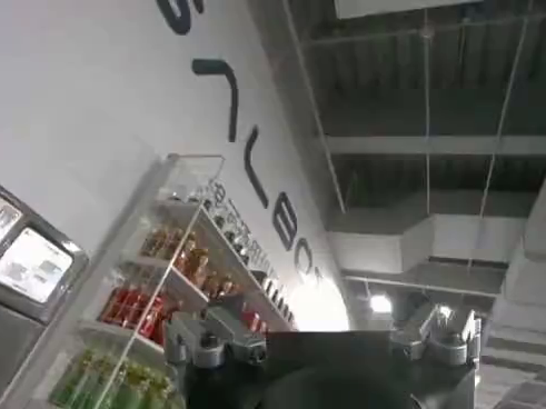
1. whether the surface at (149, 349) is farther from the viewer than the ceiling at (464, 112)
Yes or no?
no
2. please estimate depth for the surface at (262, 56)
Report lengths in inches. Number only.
122.5
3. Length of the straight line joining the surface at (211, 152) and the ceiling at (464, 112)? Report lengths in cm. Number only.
270.2
